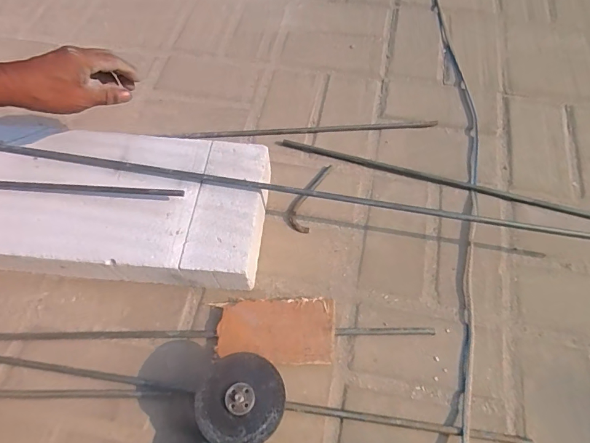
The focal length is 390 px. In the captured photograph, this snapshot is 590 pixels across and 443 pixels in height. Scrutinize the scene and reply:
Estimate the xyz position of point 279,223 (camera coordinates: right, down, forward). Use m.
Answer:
(-0.024, 0.003, 0.592)

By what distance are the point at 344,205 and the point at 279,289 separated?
0.163 metres

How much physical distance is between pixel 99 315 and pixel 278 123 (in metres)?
0.404

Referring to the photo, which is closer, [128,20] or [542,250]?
[542,250]

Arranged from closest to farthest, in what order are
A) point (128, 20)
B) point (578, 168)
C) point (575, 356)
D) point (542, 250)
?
1. point (575, 356)
2. point (542, 250)
3. point (578, 168)
4. point (128, 20)

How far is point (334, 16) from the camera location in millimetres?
785

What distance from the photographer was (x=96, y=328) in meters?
0.529

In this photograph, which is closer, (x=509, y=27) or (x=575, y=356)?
(x=575, y=356)

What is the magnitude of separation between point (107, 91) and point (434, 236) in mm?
481

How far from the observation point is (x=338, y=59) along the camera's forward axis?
73.9 centimetres

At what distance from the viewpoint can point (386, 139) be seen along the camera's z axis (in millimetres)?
652

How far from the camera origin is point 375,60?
0.731 metres

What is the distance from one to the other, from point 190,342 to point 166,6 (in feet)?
2.316

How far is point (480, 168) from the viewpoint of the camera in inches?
24.22

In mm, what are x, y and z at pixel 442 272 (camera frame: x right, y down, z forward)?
(209, 72, 551)

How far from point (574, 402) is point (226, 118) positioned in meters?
0.646

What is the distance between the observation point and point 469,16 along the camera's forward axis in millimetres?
772

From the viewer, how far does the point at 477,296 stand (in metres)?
0.533

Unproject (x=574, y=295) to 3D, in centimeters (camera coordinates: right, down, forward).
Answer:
(37.8, 10.0, 52.7)

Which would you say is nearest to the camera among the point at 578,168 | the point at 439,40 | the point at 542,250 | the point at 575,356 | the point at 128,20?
the point at 575,356

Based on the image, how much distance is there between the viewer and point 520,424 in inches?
18.13

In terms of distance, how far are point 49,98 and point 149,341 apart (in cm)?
32.0

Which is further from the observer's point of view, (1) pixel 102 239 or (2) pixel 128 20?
(2) pixel 128 20
